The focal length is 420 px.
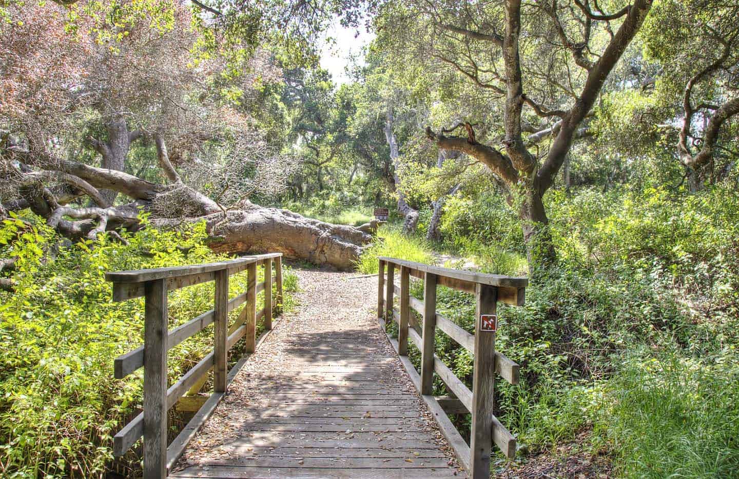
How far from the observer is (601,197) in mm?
10094

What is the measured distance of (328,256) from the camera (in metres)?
13.7

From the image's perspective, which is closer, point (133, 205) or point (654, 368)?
point (654, 368)

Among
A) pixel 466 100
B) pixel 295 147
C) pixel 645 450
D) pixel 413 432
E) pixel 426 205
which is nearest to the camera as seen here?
pixel 645 450

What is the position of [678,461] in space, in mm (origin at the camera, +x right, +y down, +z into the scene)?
(1873, 1348, 2553)

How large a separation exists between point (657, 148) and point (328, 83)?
19.3 meters

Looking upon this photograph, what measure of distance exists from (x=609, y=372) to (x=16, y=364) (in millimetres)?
5707

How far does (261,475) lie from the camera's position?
2688 millimetres

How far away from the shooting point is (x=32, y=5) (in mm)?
8555

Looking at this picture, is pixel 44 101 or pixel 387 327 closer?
pixel 387 327

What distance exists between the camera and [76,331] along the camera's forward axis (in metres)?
3.95

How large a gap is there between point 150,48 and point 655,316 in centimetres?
1405

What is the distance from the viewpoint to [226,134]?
16.9 m

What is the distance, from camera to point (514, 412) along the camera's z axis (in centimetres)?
426

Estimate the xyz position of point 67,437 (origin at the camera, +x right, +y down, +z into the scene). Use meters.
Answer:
(-2.14, 1.41, 2.99)

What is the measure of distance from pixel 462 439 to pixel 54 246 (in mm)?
9791

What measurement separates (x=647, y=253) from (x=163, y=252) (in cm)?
788

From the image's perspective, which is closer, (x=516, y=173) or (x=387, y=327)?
(x=387, y=327)

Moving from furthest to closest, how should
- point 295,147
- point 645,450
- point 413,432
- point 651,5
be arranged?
point 295,147
point 651,5
point 413,432
point 645,450

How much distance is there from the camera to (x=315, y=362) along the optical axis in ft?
16.6

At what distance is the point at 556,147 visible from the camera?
8.77m

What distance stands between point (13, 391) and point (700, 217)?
28.9 ft

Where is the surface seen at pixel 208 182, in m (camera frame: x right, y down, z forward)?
(-4.93, -1.73, 12.86)
